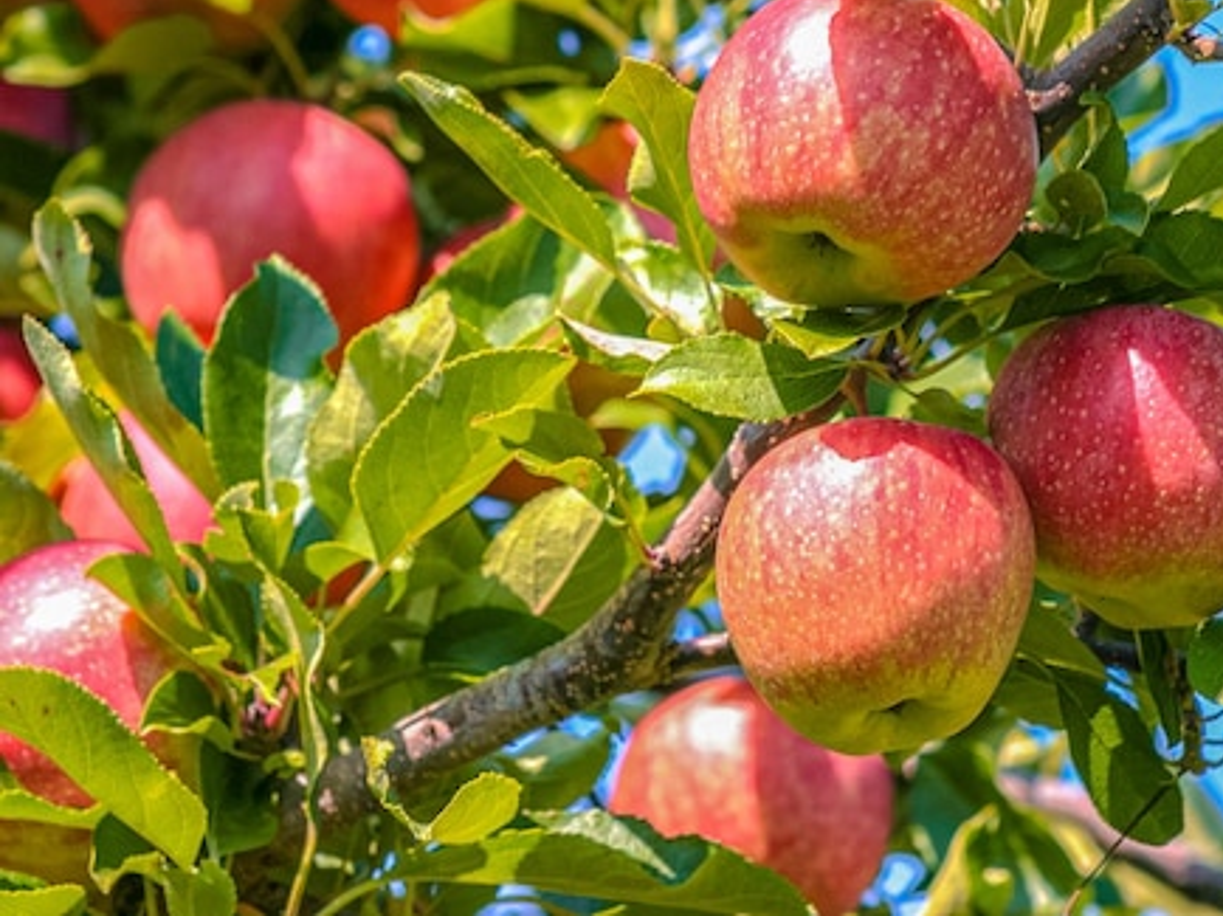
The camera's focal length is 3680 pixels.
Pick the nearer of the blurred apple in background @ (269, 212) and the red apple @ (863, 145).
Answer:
The red apple.
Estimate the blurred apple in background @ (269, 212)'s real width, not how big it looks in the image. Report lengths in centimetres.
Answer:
7.4 centimetres.
